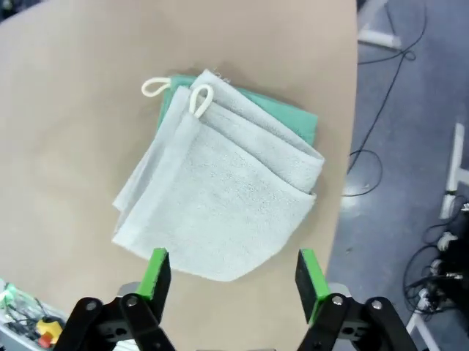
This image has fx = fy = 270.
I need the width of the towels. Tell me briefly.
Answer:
17 centimetres, roughly.
